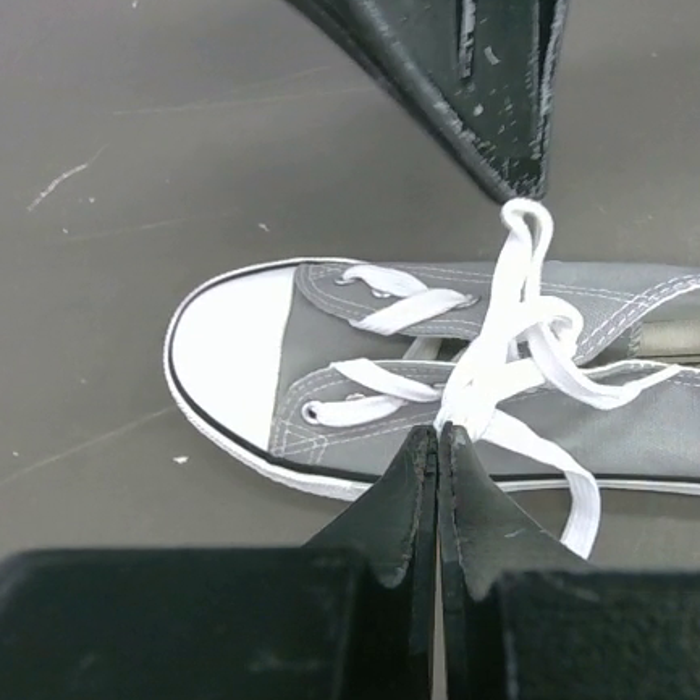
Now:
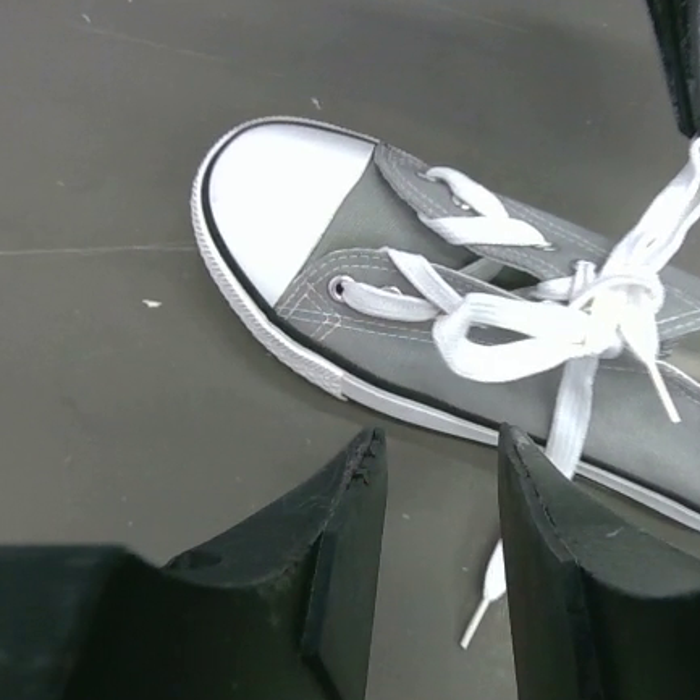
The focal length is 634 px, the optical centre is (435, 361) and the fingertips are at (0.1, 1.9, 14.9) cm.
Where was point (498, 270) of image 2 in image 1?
[439, 341]
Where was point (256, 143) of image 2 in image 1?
[199, 310]
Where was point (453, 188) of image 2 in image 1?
[369, 282]
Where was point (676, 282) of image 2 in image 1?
[600, 281]
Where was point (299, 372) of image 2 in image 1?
[318, 493]
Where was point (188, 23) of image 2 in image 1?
[141, 204]
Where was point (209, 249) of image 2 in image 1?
[194, 419]
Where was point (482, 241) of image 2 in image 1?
[408, 323]
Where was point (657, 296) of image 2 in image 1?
[571, 318]
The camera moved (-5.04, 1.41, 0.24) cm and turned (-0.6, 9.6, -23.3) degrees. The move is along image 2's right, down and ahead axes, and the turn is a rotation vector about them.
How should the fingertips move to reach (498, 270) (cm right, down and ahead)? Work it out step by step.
In image 1: (439, 341)
Lens distortion: small
Without the rotation = (439, 341) rotated by (0.6, -9.6, 23.3) degrees = (344, 316)
Shift in x = 344 - 498 = -154 px
Pixels from centre = 344 - 435 = -91 px
Depth = (focal length * move right - pixels from centre * move ahead) / shift = (634 * (-5.04) - (-91) * 0.24) / (-154) = (-3195.36 - (-21.84)) / (-154) = -3173.52 / (-154) = 20.6 cm
Right of the camera = (x - centre x) * depth / focal length = (498 - 435) * 20.6 / 634 = 2.0 cm
Down from the camera = (y - centre y) * depth / focal length = (270 - 361) * 20.6 / 634 = -3.0 cm
Offset = (right, down, depth) - fingertips = (2.0, -3.0, 20.6) - (0.1, 1.9, 14.9) = (1.9, -4.9, 5.7) cm
Would closing now pinch that exact spot? no
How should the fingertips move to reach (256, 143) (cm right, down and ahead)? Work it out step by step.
In image 1: (199, 310)
Lens distortion: small
Without the rotation = (199, 310) rotated by (0.6, -9.6, 23.3) degrees = (117, 181)
Shift in x = 117 - 256 = -139 px
Pixels from centre = 117 - 435 = -318 px
Depth = (focal length * move right - pixels from centre * move ahead) / shift = (634 * (-5.04) - (-318) * 0.24) / (-139) = (-3195.36 - (-76.32)) / (-139) = -3119.04 / (-139) = 22.4 cm
Right of the camera = (x - centre x) * depth / focal length = (256 - 435) * 22.4 / 634 = -6.3 cm
Down from the camera = (y - centre y) * depth / focal length = (143 - 361) * 22.4 / 634 = -7.7 cm
Offset = (right, down, depth) - fingertips = (-6.3, -7.7, 22.4) - (0.1, 1.9, 14.9) = (-6.4, -9.6, 7.5) cm
Would closing now pinch that exact spot? no
